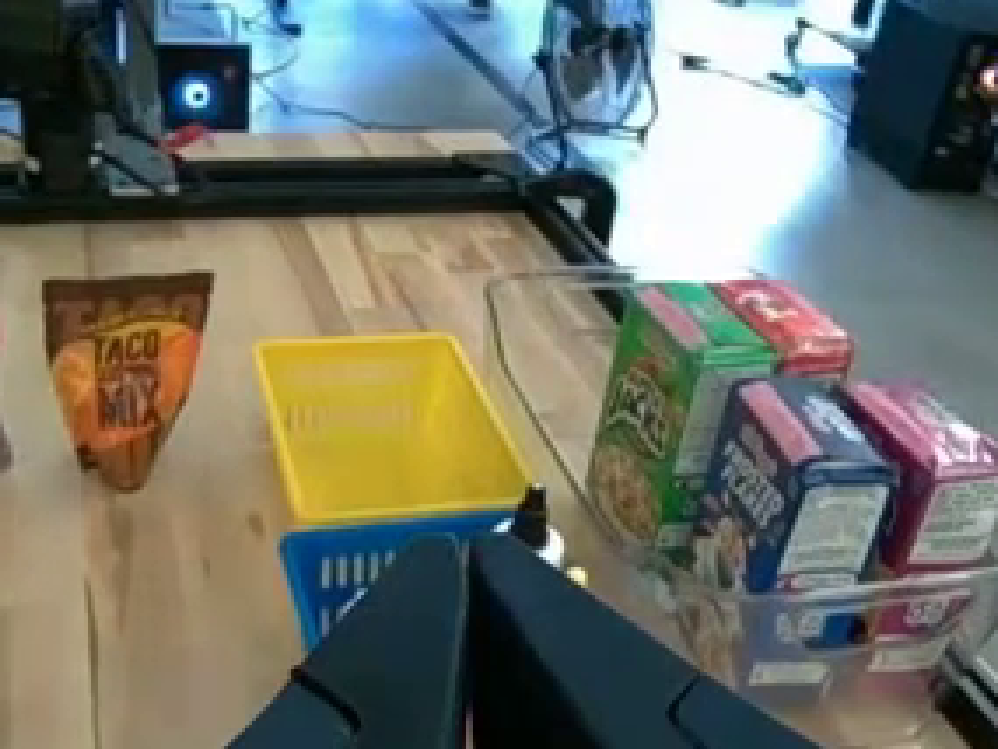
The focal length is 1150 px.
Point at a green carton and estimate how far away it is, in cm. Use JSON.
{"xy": [691, 351], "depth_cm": 49.6}
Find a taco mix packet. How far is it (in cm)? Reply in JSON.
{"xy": [124, 323], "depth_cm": 54.6}
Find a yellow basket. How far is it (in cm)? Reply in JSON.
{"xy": [390, 435], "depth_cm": 63.2}
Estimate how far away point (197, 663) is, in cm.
49.0
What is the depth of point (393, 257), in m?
0.838
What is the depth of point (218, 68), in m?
2.171
